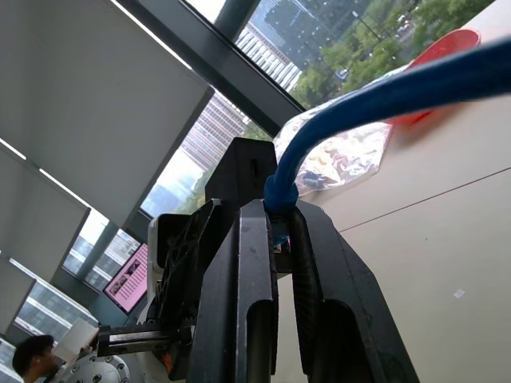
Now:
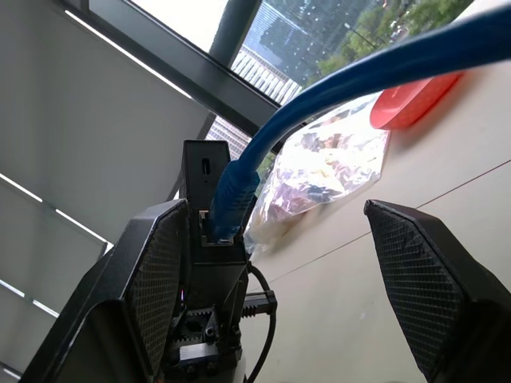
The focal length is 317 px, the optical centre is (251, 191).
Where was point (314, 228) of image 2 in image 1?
hidden
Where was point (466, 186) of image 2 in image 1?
[462, 187]
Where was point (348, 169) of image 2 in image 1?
[346, 159]
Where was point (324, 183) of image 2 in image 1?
[320, 171]
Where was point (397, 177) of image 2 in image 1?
[394, 172]
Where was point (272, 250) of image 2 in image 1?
hidden
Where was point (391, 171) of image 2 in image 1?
[389, 166]
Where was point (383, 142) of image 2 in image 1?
[384, 136]
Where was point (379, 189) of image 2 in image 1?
[375, 182]
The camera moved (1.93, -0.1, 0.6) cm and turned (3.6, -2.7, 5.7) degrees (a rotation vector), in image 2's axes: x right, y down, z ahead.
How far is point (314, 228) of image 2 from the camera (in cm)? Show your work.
Same point in image 1: hidden, so can't triangulate
Depth by eye ≈ 50.0 cm
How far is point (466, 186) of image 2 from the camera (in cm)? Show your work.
Same point in image 1: (462, 187)
Lens distortion: small
Without the rotation = (462, 187) rotated by (-3.6, 2.7, -5.7) degrees = (484, 185)
Disparity in x = 484 - 466 = 18 px
Pixels from centre = 484 - 251 = 233 px
Depth = (focal length · move right - pixels from centre · move ahead) / disparity = (317 · 1.93 - 233 · 0.6) / 18 = (611.81 - 139.8) / 18 = 472.01 / 18 = 26.2 cm
